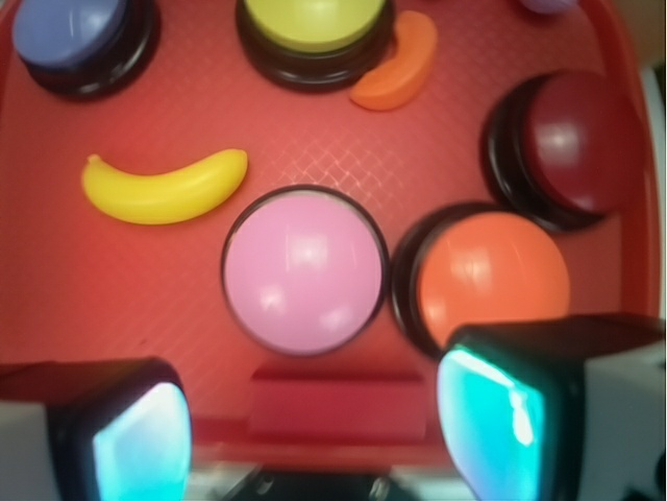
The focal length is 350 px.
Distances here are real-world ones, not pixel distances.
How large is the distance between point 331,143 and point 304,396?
13.3 centimetres

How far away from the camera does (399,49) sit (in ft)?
0.583

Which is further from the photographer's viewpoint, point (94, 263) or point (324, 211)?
point (94, 263)

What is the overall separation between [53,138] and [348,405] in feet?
0.731

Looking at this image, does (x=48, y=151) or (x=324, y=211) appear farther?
(x=48, y=151)

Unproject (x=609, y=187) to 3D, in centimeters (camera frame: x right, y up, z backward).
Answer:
(14.2, 3.3, -15.5)

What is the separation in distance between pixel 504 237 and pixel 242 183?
13.3 cm

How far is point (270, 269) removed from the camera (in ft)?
0.503

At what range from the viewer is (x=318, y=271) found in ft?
0.501

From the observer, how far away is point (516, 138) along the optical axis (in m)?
0.161

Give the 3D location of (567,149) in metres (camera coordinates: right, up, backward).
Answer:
(0.118, 0.050, -0.154)

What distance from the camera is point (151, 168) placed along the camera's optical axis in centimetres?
18.7

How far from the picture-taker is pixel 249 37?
6.81 inches

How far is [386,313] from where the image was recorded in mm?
184

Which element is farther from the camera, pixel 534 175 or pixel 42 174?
pixel 42 174

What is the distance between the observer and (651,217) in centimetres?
17.7

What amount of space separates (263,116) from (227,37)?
5.2 centimetres

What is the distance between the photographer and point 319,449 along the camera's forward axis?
0.170 metres

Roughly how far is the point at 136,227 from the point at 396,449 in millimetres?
181

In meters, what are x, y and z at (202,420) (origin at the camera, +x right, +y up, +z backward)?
(-0.062, -0.090, -0.184)

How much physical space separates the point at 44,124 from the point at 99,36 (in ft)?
0.225
